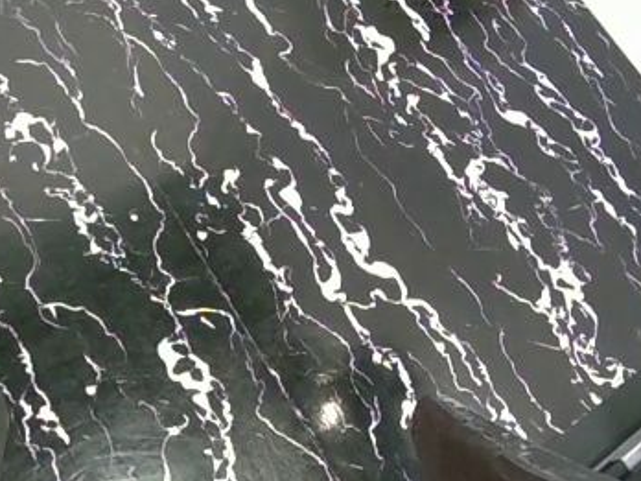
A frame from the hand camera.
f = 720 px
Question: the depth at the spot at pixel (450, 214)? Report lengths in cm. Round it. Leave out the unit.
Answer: 60

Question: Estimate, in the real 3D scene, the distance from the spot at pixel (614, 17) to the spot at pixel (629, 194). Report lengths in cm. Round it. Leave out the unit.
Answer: 21

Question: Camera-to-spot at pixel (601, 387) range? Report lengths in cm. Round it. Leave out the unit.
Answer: 59

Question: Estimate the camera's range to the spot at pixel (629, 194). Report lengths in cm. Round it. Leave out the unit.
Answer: 69

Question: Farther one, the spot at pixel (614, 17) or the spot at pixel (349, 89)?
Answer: spot at pixel (614, 17)

